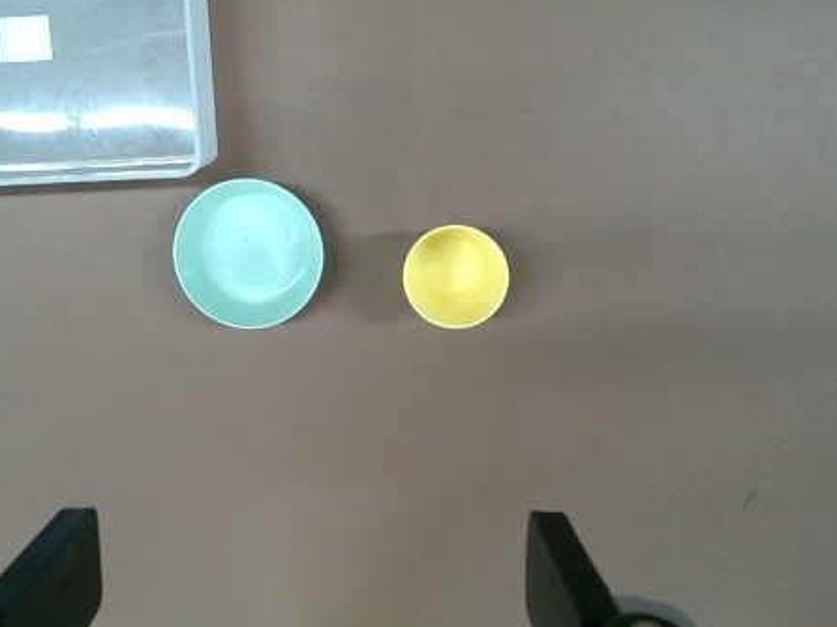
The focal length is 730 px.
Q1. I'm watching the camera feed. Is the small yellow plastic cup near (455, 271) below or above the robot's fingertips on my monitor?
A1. Above

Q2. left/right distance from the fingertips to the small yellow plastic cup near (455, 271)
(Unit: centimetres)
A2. Right by 8.8 cm

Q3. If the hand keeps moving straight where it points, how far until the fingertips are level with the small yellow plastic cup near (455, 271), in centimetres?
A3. ~43.7 cm

